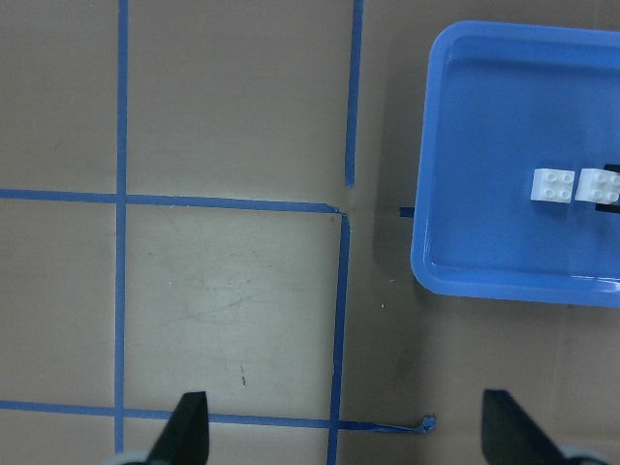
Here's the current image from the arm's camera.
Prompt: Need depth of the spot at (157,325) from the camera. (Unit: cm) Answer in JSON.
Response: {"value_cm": 49.3}

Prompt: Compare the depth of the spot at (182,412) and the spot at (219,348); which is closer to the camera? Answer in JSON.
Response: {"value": "spot at (182,412)"}

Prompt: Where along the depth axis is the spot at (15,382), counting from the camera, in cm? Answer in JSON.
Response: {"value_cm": 50.2}

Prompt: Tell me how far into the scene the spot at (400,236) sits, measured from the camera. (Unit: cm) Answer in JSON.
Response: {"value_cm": 47.7}

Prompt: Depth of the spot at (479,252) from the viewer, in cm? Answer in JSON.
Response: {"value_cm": 47.5}

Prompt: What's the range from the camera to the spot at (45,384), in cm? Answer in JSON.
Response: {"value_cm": 50.2}

